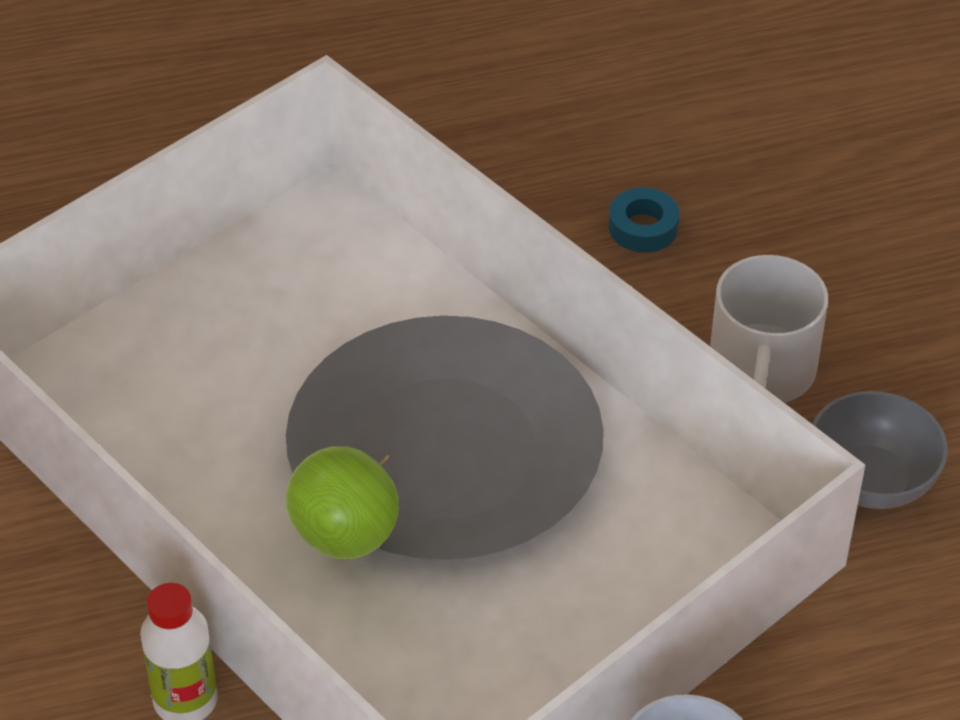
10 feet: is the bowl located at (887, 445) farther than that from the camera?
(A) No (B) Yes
(A) No
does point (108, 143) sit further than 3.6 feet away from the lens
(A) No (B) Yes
(B) Yes
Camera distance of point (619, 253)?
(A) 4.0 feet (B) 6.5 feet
(B) 6.5 feet
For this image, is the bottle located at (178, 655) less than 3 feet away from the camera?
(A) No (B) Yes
(A) No
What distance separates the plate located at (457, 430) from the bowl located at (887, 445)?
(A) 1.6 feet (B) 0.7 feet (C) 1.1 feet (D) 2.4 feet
(C) 1.1 feet
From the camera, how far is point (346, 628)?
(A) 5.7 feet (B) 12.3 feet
(A) 5.7 feet
